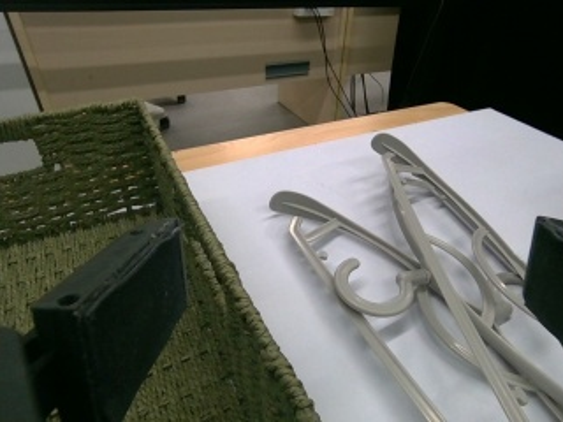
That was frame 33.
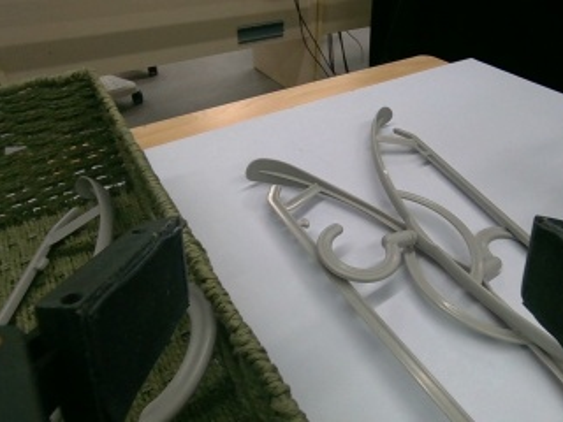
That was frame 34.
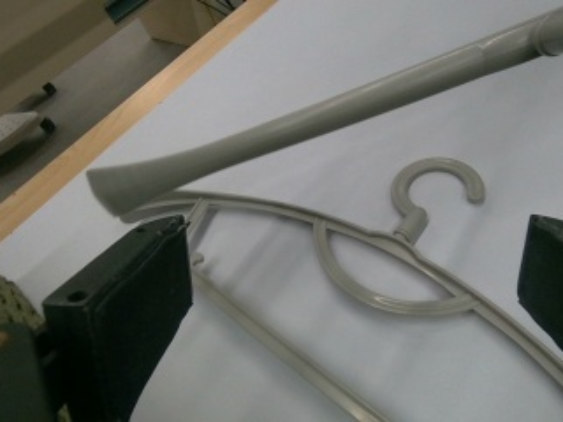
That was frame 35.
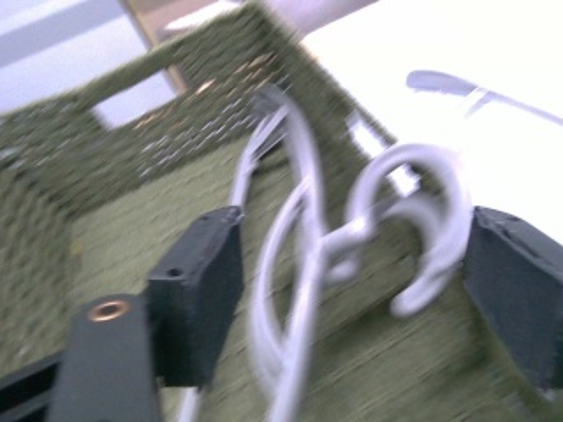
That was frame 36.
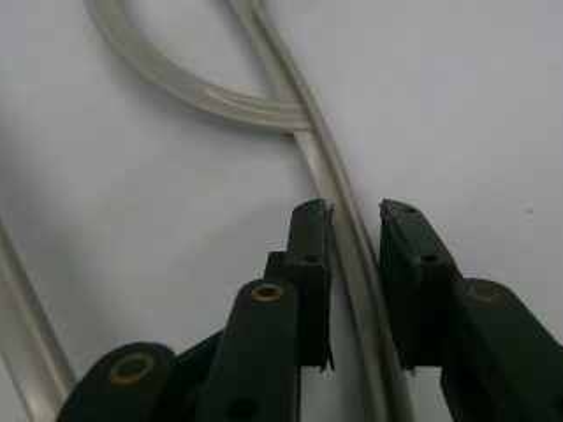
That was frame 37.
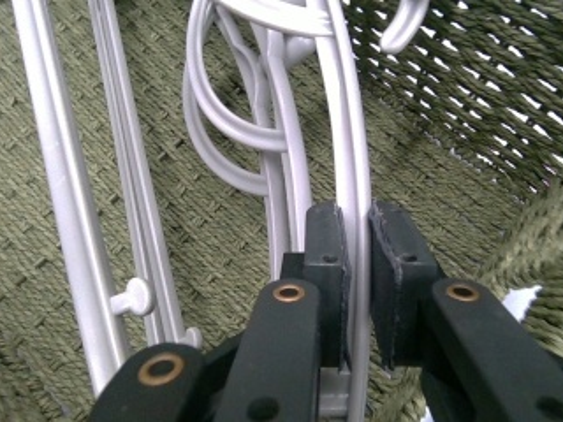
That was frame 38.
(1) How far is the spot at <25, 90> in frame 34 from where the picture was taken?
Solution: The depth is 30 cm.
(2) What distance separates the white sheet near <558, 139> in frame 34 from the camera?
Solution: 45 cm from the camera.
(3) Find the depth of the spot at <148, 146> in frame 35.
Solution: 41 cm.
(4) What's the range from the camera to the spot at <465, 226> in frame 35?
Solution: The depth is 25 cm.
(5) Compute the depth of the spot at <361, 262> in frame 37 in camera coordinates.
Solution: 9 cm from the camera.
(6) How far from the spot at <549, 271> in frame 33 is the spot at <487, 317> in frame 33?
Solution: Estimated: 25 cm.
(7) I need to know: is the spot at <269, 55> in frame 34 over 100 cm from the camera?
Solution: yes
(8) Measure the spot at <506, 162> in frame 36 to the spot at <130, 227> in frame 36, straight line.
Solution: approx 33 cm
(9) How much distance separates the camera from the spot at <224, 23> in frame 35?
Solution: Estimated at 57 cm.
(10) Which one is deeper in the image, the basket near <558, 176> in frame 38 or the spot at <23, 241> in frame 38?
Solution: The spot at <23, 241> in frame 38 is the more distant one.
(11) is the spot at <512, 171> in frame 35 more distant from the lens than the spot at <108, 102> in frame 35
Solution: no
